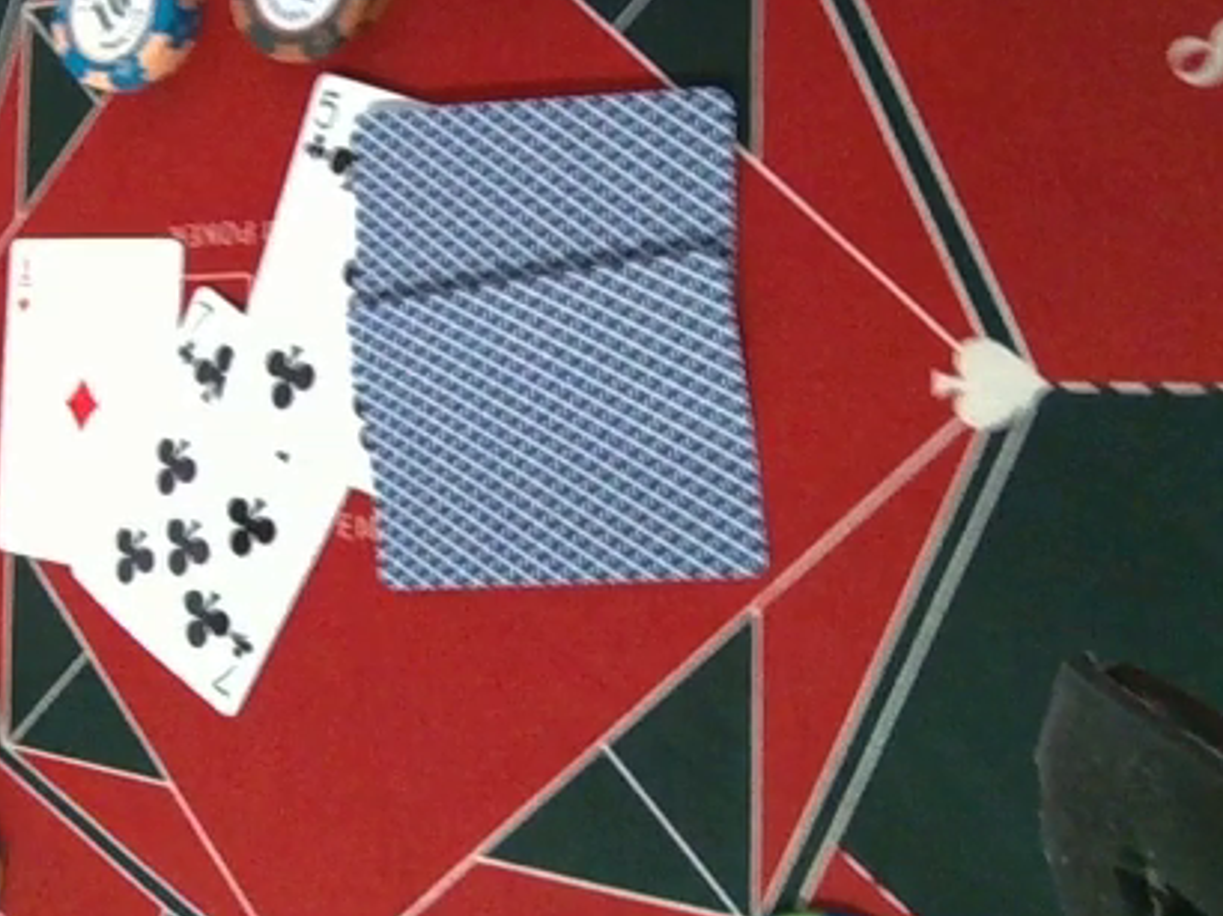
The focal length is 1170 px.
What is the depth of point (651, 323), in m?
0.228
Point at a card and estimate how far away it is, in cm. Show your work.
Location: (87, 377)
Endpoints: (82, 543), (95, 239)
Size in the image = √((95 − 82)² + (543 − 239)²) = 304 px
Physical size ≈ 7.9 cm
Depth = focal length × physical size / size in the image = 1170 × 7.9 / 304 = 30.4 cm
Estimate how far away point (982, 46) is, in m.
0.204
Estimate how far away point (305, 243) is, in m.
0.270
